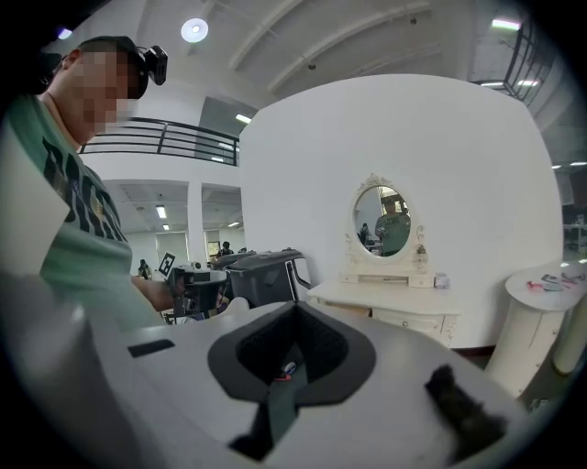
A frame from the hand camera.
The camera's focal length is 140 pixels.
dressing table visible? yes
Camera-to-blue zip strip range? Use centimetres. No blue zip strip in view, so I can't say.
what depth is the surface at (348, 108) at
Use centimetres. 107 cm
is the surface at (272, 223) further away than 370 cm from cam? no
